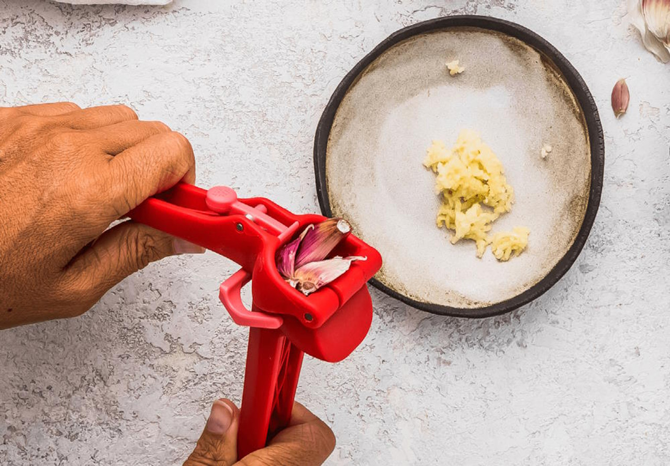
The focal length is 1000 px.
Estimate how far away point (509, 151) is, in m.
0.68
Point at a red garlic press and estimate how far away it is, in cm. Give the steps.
Pixel: (271, 295)
Endpoints: (211, 189), (289, 420)
Apparent span = sqrt((289 - 211)^2 + (420 - 189)^2) = 244 px
True span ≈ 12.6 cm
Distance = focal length * true span / apparent span = 1000 * 12.6 / 244 = 51.6 cm
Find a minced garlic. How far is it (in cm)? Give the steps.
Pixel: (473, 193)
Endpoints: (440, 140), (504, 260)
Apparent span = sqrt((504 - 440)^2 + (260 - 140)^2) = 136 px
True span ≈ 9.0 cm
Distance = focal length * true span / apparent span = 1000 * 9.0 / 136 = 66.2 cm
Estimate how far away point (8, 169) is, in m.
0.54
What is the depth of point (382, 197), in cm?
67.5
